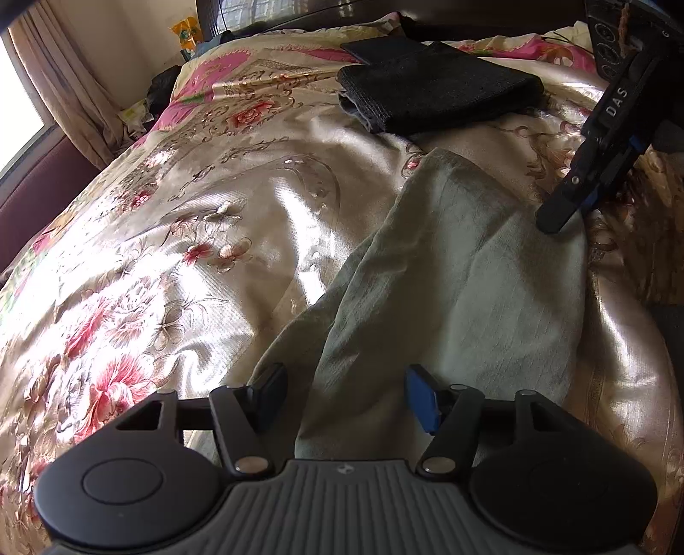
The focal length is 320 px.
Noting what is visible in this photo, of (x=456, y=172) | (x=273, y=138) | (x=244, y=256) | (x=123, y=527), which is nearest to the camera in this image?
(x=123, y=527)

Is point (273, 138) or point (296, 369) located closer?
point (296, 369)

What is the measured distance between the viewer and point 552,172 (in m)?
0.221

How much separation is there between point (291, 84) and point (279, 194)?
16.16 inches

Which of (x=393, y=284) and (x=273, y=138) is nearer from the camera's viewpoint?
(x=393, y=284)

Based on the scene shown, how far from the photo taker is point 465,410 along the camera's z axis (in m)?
0.083

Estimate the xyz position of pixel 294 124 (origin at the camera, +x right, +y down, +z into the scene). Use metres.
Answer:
(-0.078, -0.265, 0.435)

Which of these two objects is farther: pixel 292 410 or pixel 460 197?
pixel 460 197

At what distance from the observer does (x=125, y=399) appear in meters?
0.187

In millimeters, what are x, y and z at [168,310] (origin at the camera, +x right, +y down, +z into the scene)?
(-145, 11, 235)

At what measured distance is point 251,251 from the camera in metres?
0.251

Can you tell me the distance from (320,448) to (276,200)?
223mm

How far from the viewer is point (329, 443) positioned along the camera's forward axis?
12.5 cm

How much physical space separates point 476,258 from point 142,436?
16.3cm

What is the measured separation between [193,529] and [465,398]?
82 mm

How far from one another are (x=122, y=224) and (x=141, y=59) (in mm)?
2010

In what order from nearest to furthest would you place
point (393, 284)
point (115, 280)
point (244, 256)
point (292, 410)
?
point (292, 410) < point (393, 284) < point (244, 256) < point (115, 280)

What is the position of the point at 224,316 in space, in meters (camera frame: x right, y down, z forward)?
(-0.083, 0.013, 0.209)

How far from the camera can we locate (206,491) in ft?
0.164

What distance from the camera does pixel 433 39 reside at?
0.590 meters

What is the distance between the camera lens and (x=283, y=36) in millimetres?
648

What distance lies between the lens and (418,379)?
0.122 meters

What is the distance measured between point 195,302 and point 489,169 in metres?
0.265
